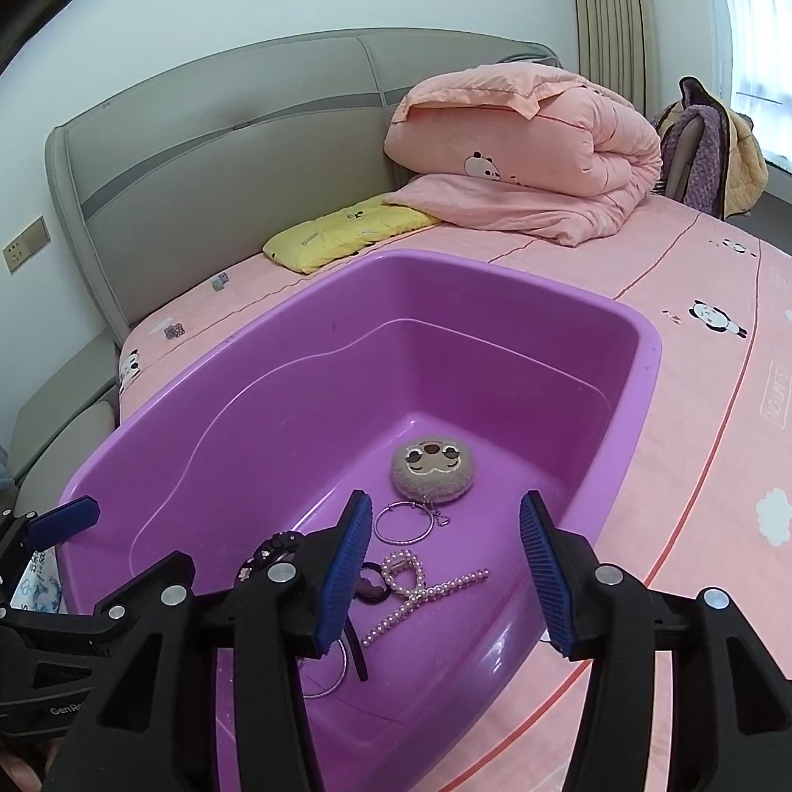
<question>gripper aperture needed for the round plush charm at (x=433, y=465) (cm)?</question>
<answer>7.7 cm, roughly.</answer>
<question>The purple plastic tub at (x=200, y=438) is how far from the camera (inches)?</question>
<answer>Estimated at 9.1 in.</answer>
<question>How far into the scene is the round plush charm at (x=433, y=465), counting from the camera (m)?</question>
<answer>Roughly 0.329 m from the viewpoint.</answer>
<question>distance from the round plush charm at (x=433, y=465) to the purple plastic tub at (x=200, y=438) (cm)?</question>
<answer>About 19.7 cm, straight-line.</answer>
